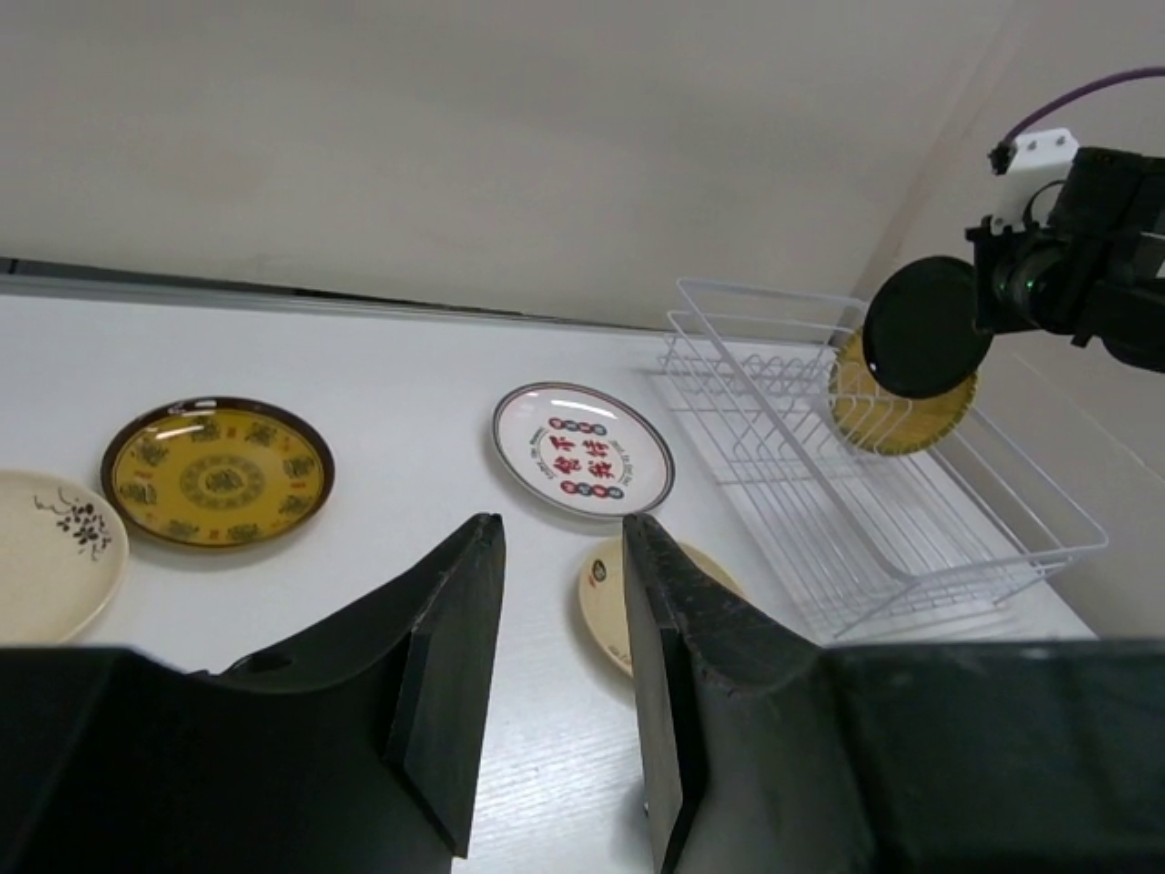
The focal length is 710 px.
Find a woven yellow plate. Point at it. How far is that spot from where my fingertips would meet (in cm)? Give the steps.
Where the fingertips would meet: at (560, 525), depth ≈ 14.9 cm
Woven yellow plate: at (883, 423), depth ≈ 80.7 cm
Ahead = object depth - fingertip depth = 80.7 - 14.9 = 65.8 cm
Right of the fingertips ≈ 34.2 cm
Down from the fingertips ≈ -4.4 cm
Total distance = √(ahead² + right² + down²) = √(65.8² + 34.2² + (-4.4)²) = 74.3 cm
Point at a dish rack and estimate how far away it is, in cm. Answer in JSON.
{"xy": [952, 527], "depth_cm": 79.7}
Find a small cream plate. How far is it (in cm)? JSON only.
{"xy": [62, 538], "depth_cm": 42.8}
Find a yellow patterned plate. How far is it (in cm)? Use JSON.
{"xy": [204, 472], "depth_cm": 50.1}
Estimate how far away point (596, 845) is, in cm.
40.9
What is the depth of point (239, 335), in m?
0.63
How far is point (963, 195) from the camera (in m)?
0.90
